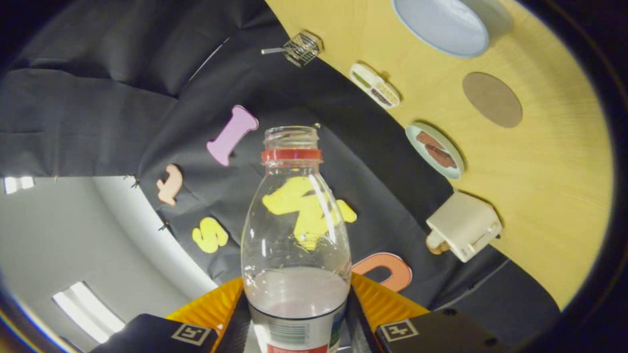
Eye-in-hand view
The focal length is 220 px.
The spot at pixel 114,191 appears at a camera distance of 120.0 centimeters.
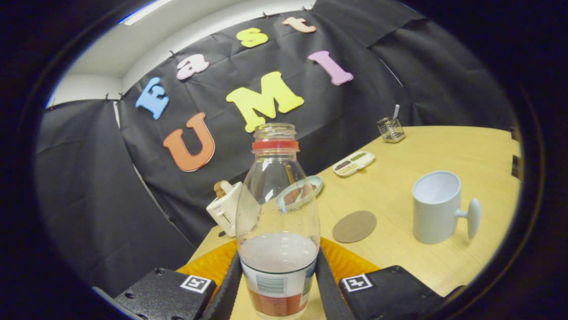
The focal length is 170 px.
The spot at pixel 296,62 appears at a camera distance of 82.0 centimeters.
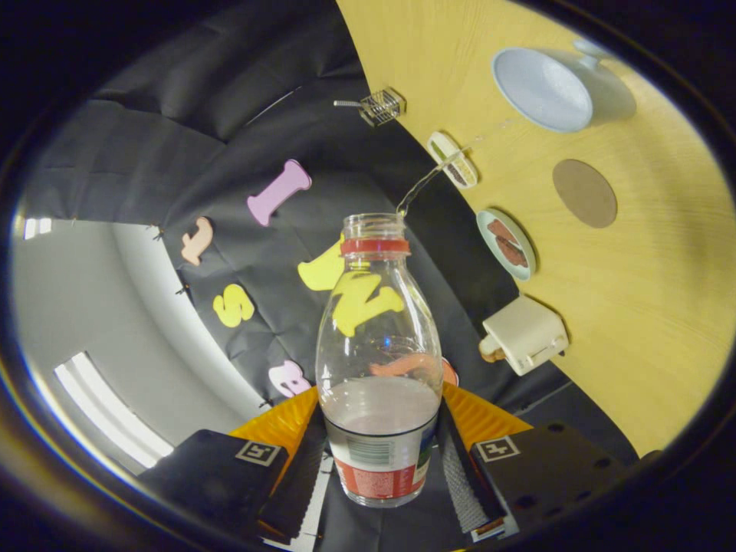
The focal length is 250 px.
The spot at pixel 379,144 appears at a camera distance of 72.1 centimeters.
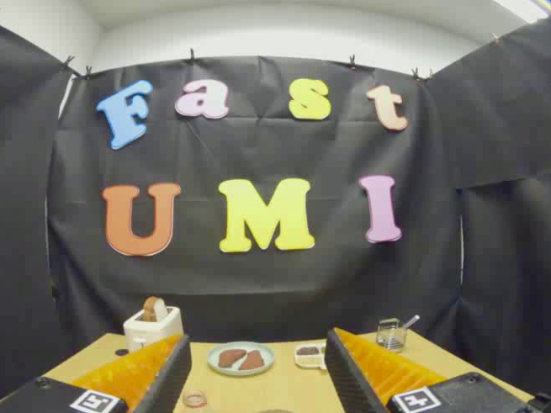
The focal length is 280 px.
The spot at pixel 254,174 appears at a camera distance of 104.0 centimeters.
